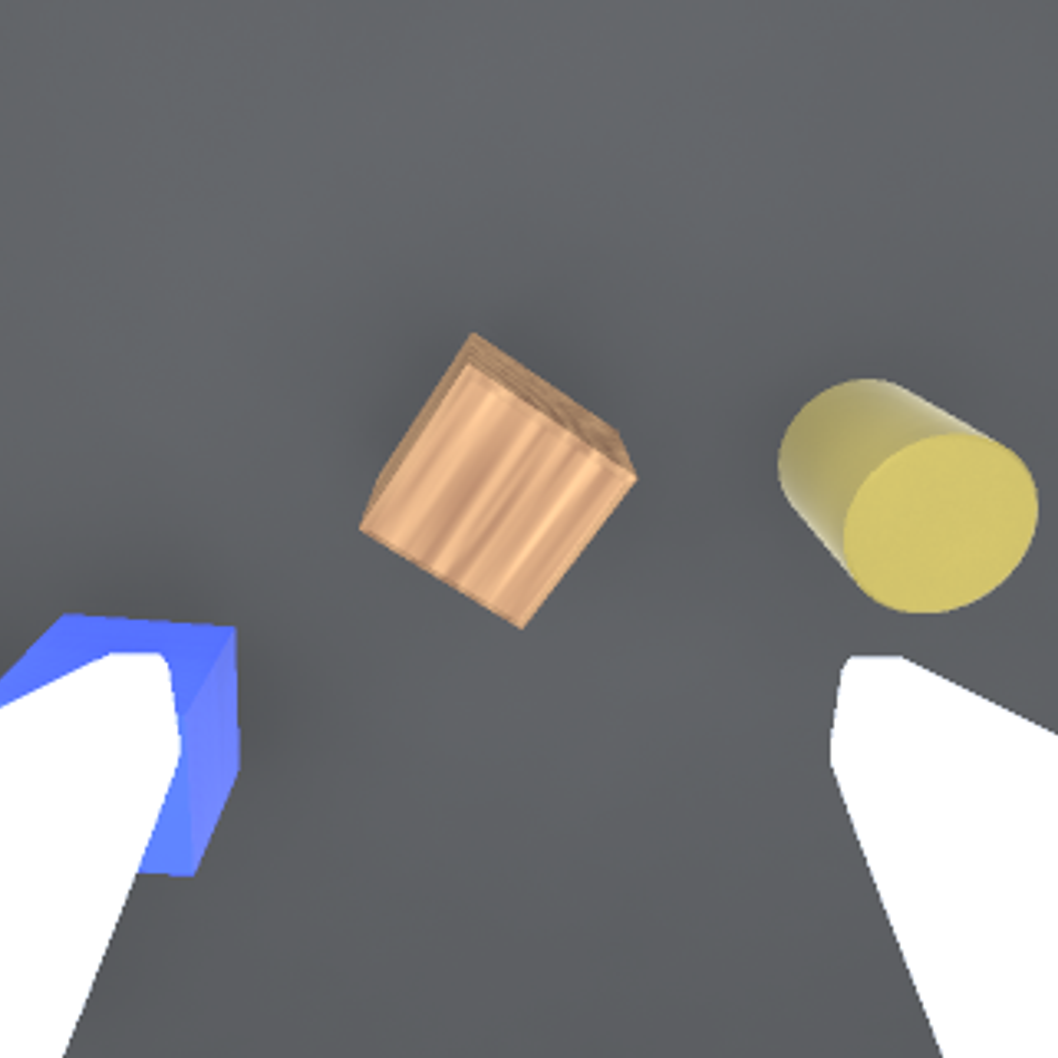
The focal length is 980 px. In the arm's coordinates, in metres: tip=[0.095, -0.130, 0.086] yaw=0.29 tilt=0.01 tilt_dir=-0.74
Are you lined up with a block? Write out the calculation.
Block: at (499, 482)
Where the gripper would land: (503, 579)
Error right in the picture ~ -0.001 m
Error up in the picture ~ 0.015 m
Picture right, in the arm's axes = (cos(yaw), sin(yaw)) = (cos(0.29), sin(0.29)) = (0.958, 0.286)
Picture up, in the arm's axes = (-sin(yaw), cos(yaw)) = (-0.286, 0.958)
Move = error right * picture right + error up * picture up = -0.001 * (0.958, 0.286) + 0.015 * (-0.286, 0.958) = (-0.005, 0.014) m
Target = tip + move = (0.095, -0.130) + (-0.005, 0.014) = (0.090, -0.116) m
Length of the move = sqrt((-0.005)**2 + 0.014**2) = 0.015 m
Lined up (within 0.02 m)? 0.015 < 0.02, so yes
